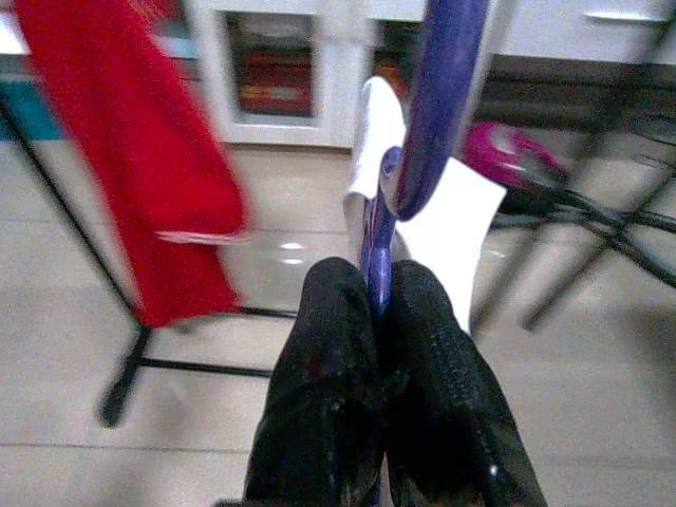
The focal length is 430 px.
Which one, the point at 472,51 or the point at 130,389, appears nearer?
the point at 472,51

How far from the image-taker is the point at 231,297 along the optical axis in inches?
32.49

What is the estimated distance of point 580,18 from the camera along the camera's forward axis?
932mm

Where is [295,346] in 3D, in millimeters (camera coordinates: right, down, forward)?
(-6, 15, 67)

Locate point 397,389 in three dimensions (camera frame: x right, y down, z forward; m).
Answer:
(0.009, 0.021, 0.065)

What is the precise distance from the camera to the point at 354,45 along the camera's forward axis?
101.4 cm

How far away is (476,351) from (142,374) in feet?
2.88

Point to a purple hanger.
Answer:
(428, 117)

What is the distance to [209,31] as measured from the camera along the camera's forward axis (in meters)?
1.01

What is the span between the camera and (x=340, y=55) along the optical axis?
3.386 feet

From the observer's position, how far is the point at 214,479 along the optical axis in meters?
0.73

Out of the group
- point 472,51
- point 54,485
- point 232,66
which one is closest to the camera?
point 472,51

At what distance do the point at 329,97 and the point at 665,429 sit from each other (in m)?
1.05

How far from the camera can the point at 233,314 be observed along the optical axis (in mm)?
901

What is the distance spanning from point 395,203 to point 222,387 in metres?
0.83

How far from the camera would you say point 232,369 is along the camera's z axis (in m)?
0.83
